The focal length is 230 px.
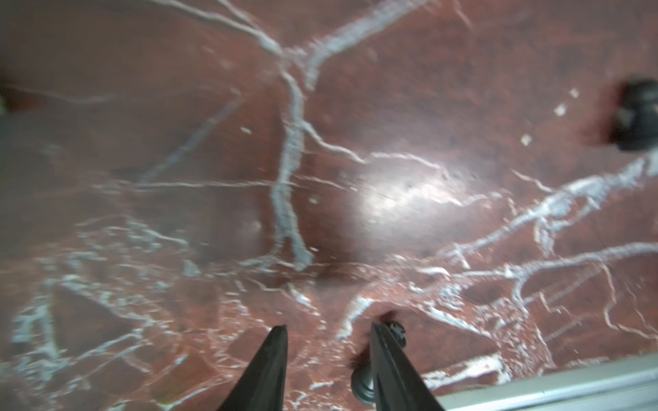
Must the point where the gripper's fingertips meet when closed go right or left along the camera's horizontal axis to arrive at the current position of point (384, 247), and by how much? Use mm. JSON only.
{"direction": "right", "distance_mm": 26}

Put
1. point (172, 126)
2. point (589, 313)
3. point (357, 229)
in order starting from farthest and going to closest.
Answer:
point (589, 313), point (357, 229), point (172, 126)

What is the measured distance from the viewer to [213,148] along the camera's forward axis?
8.7 centimetres

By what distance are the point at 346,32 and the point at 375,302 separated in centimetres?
11.4

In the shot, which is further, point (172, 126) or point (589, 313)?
point (589, 313)

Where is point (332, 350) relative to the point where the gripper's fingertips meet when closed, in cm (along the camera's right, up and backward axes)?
(0.2, -2.9, -3.8)

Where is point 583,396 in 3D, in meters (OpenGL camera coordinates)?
(0.191, -0.135, -0.172)

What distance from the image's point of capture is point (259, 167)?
91 mm

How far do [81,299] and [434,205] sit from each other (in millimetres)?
168

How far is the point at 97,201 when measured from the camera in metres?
0.091

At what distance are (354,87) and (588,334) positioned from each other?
0.206 metres

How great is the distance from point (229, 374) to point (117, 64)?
149mm

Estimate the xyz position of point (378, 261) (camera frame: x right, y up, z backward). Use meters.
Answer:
(0.025, -0.026, -0.113)

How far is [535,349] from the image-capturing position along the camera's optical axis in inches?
5.84

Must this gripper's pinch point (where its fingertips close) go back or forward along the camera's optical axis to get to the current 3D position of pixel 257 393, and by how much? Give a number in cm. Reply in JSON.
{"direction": "back", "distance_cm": 3.4}

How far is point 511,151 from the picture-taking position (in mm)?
97

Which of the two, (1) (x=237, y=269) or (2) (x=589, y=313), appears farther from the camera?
(2) (x=589, y=313)

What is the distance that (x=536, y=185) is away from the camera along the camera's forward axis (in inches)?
4.07

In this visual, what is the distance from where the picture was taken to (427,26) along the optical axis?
0.255 feet

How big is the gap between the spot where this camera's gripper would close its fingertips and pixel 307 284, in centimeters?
2.5

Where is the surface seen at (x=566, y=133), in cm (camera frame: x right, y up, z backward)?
(9.9, 2.8, -9.5)

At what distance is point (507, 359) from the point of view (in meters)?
0.150

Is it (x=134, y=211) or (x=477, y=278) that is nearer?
(x=134, y=211)

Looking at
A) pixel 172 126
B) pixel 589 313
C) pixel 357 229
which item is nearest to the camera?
pixel 172 126

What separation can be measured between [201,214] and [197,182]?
1.3 cm

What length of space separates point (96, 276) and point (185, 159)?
0.070 meters

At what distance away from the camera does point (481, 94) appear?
0.087 metres
